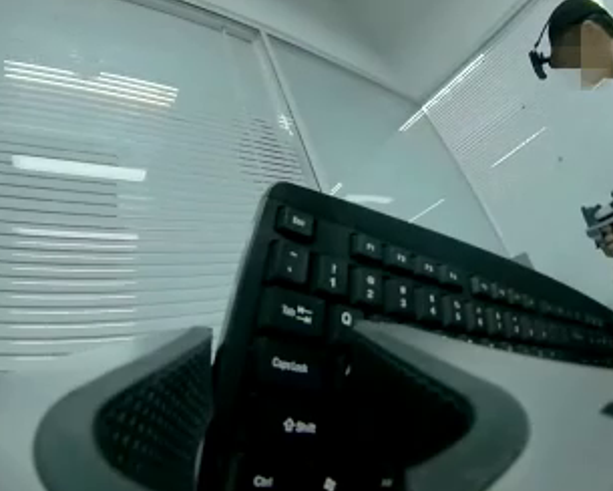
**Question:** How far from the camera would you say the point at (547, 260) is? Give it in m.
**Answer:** About 1.395 meters.

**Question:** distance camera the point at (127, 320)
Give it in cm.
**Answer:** Its depth is about 38.1 centimeters.

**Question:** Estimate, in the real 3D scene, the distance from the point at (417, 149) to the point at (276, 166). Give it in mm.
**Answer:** 878 millimeters

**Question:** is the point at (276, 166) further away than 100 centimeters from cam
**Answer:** No.

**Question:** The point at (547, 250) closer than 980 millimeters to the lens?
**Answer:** No.

